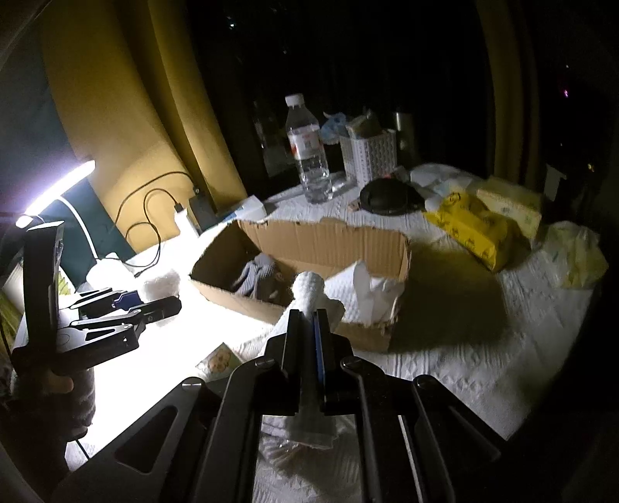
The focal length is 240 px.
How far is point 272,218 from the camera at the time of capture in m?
0.478

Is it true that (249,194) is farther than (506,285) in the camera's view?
Yes

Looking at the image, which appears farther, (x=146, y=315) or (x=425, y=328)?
(x=425, y=328)

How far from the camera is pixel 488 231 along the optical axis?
0.253 meters

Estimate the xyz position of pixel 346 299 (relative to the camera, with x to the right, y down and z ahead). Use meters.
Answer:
(0.033, 0.039, 0.194)

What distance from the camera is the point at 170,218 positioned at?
0.451 meters

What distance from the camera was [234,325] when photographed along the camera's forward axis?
29.3 centimetres

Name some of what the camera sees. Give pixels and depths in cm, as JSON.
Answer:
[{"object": "folded white paper towel", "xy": [310, 288], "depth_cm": 12.9}, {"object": "grey cloth", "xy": [257, 277], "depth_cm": 29.1}]

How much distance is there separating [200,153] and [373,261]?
360 millimetres

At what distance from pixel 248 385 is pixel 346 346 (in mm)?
46

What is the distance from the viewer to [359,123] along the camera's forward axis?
1.333 ft

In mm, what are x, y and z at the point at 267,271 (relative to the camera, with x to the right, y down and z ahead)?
(-51, 25, 306)

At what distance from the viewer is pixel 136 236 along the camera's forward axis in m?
0.445

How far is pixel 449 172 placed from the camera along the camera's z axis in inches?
15.50

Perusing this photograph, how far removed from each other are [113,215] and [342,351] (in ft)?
1.789

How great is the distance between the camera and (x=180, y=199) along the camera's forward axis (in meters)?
0.430

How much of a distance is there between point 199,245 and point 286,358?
1.359ft

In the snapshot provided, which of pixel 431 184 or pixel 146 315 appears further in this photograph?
pixel 431 184
